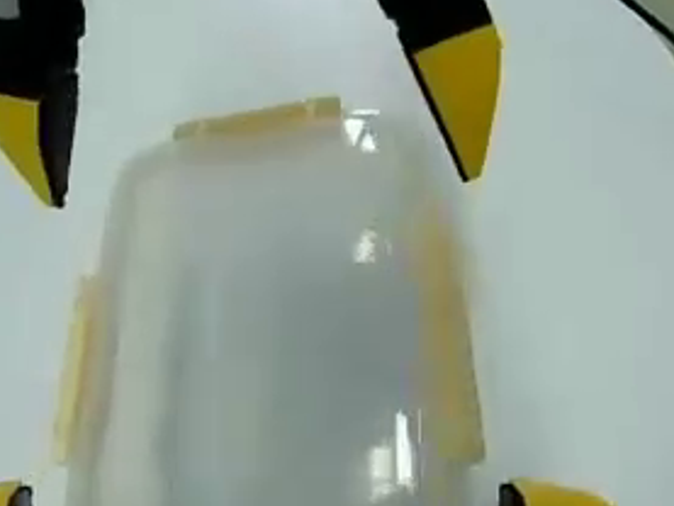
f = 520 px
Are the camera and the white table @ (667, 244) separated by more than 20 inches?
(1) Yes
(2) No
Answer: 2
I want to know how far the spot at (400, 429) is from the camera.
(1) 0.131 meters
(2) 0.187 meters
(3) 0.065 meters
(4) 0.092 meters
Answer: 2
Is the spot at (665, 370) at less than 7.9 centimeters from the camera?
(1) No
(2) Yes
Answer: 1
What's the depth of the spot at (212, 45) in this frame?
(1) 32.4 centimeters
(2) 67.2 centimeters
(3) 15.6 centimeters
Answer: 1
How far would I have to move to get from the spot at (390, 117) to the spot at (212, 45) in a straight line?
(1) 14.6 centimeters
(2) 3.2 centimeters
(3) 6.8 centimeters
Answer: 1
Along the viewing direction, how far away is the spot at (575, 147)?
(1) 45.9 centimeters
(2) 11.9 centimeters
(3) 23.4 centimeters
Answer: 3
